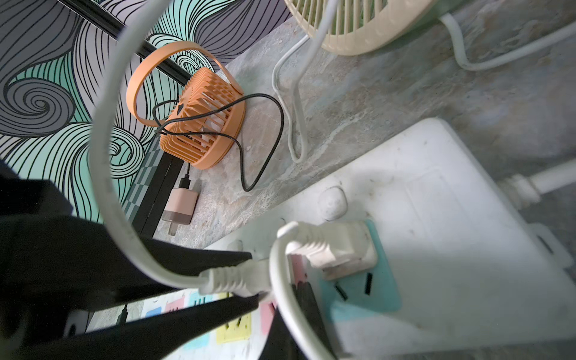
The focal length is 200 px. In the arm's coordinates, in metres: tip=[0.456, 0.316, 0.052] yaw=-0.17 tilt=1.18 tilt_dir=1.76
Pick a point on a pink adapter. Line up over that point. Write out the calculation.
Pink adapter: pixel (181, 205)
Spot straight below the gripper: (338, 299)
Gap right in the image ≈ -0.228 m
Gap up in the image ≈ 0.116 m
Image right, in the arm's axes = (cos(yaw), sin(yaw)) = (cos(-0.17), sin(-0.17)) = (0.986, -0.169)
Image up, in the arm's axes = (-sin(yaw), cos(yaw)) = (0.169, 0.986)
Move = gap right · image right + gap up · image up = -0.228 · (0.986, -0.169) + 0.116 · (0.169, 0.986) = (-0.205, 0.153) m
New position = tip + move = (0.456, 0.316) + (-0.205, 0.153) = (0.251, 0.469) m
Length of the move = √((-0.205)² + 0.153²) = 0.256 m
Lined up before the move (within 0.02 m)? 0.256 ≥ 0.02, so no
